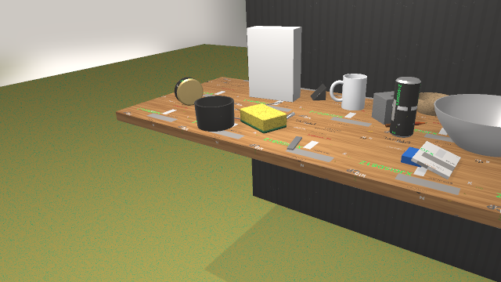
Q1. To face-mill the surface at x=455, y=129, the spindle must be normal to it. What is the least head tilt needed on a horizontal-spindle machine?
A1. 30°

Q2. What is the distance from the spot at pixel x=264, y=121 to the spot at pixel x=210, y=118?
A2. 14 centimetres

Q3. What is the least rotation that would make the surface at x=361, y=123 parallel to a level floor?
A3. 0°

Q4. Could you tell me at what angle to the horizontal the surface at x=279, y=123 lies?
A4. 89°

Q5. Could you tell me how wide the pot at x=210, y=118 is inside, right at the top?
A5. 10 centimetres

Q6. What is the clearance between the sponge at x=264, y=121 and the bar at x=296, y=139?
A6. 7 centimetres

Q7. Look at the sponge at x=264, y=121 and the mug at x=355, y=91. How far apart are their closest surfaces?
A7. 20 centimetres

